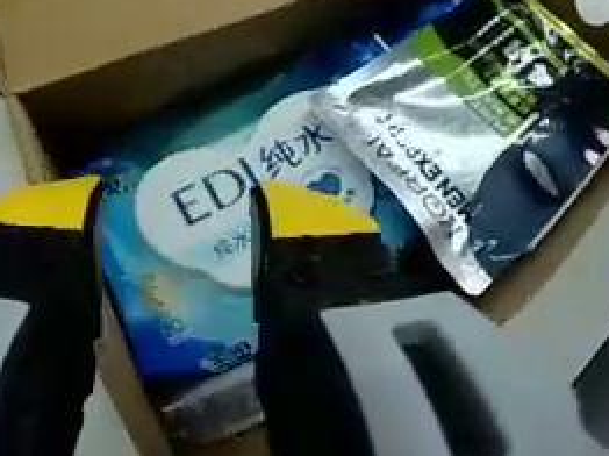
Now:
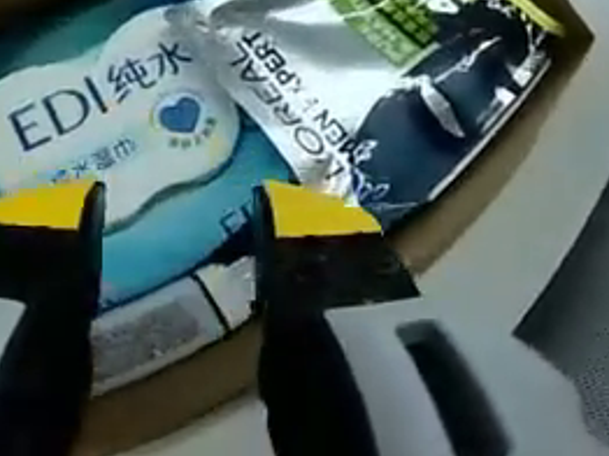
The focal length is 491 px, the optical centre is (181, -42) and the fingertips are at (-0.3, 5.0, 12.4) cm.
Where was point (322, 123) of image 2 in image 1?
[444, 190]
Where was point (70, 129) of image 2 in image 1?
[229, 204]
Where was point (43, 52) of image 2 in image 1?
[198, 135]
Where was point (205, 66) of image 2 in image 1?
[345, 145]
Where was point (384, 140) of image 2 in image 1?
[494, 202]
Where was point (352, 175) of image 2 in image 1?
[468, 232]
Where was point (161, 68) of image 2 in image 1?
[306, 148]
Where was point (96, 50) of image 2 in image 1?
[247, 132]
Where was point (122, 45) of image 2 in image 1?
[270, 128]
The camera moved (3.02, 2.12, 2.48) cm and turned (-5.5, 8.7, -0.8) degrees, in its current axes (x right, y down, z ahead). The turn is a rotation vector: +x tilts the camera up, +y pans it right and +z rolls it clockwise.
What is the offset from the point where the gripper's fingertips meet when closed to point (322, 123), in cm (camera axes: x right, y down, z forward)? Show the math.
In image 1: (444, 190)
Lens distortion: too large to triangulate
Depth by eye ≈ 16.0 cm
Right of the camera ≈ 4.9 cm
Down from the camera ≈ 5.8 cm
Offset = (right, down, depth) − fingertips = (4.9, 5.8, 16.0) − (-0.3, 5.0, 12.4) = (5.2, 0.8, 3.6) cm
Would closing now pinch that exact spot? no
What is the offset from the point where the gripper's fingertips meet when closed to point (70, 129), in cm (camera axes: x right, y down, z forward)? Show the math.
In image 1: (229, 204)
Lens distortion: too large to triangulate
Depth by eye ≈ 17.0 cm
Right of the camera ≈ -4.1 cm
Down from the camera ≈ 6.3 cm
Offset = (right, down, depth) − fingertips = (-4.1, 6.3, 17.0) − (-0.3, 5.0, 12.4) = (-3.8, 1.3, 4.6) cm
Would closing now pinch that exact spot? no
